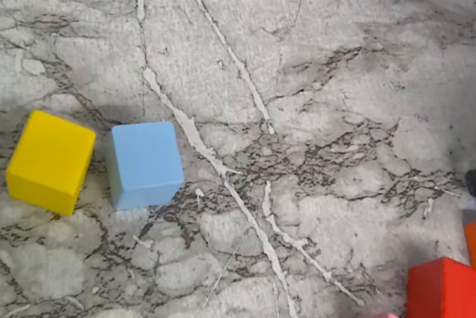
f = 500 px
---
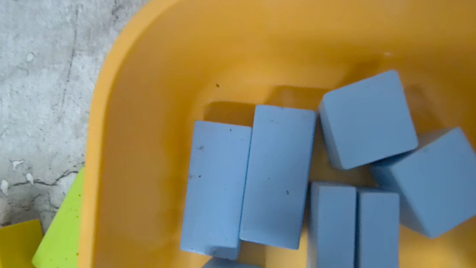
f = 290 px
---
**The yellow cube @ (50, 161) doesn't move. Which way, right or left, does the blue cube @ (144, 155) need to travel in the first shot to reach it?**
left

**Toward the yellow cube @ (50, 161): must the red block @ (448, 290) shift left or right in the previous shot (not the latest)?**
left

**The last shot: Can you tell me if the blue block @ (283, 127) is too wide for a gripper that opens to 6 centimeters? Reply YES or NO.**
NO

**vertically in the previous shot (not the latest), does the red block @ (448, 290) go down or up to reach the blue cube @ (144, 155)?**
up

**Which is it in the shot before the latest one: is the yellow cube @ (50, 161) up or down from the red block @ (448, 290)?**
up

